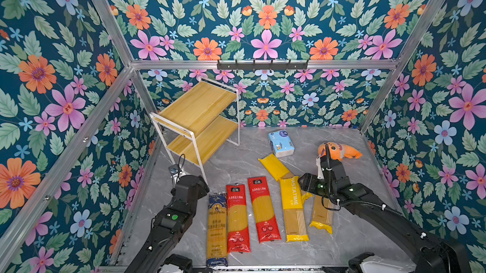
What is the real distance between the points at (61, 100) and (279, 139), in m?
0.862
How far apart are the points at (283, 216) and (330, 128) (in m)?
0.642
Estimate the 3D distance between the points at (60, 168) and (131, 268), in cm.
37.0
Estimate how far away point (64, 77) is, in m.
0.646
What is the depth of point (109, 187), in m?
0.850
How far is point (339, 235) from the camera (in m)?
0.855
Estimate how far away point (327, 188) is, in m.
0.662
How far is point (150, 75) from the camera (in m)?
1.010
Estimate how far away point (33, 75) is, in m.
0.555
